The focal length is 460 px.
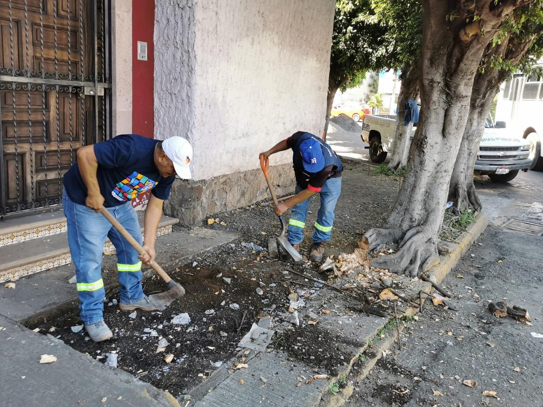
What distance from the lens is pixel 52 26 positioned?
465 centimetres

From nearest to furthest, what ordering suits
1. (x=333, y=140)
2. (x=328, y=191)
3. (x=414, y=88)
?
(x=328, y=191) < (x=414, y=88) < (x=333, y=140)

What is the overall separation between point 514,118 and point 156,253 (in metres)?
13.8

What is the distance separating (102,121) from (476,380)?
4543 millimetres

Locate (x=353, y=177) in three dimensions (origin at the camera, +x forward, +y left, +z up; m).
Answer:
(11.16, -2.00, 0.62)

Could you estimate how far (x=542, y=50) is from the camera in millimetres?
7342

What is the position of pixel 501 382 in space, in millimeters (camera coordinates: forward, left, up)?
(3451, -1728, -1343)

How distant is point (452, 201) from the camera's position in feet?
25.8

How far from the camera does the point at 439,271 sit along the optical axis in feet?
17.6

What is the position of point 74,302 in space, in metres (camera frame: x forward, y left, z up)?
(3.71, 1.59, -0.80)

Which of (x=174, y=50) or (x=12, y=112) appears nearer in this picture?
(x=12, y=112)

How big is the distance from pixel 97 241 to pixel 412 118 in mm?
9239

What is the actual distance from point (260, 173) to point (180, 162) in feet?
13.9

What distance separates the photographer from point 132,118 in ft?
18.1

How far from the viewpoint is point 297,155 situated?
491cm

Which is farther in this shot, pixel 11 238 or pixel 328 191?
pixel 328 191

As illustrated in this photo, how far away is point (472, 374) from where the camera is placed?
11.6ft

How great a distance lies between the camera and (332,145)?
777 inches

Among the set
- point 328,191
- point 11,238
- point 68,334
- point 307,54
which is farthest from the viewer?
point 307,54

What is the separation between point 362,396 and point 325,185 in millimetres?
2485

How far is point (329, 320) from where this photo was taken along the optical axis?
3882mm

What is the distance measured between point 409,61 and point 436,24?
5.60m

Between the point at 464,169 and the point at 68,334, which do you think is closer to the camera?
the point at 68,334
